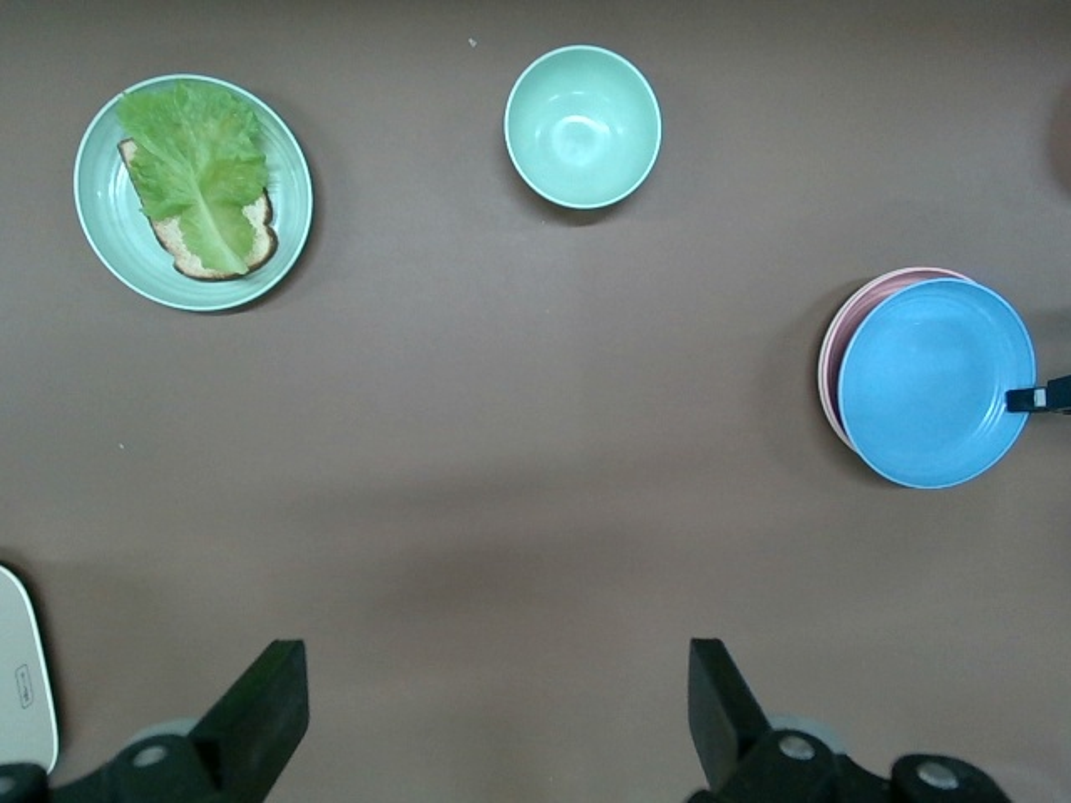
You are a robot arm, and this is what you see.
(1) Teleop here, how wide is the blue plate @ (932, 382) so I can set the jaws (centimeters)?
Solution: 20 cm.
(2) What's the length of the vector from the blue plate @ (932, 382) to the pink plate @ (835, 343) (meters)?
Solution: 0.11 m.
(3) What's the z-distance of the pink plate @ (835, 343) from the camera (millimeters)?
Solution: 624 mm.
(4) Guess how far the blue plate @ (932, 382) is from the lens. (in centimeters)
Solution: 64 cm.
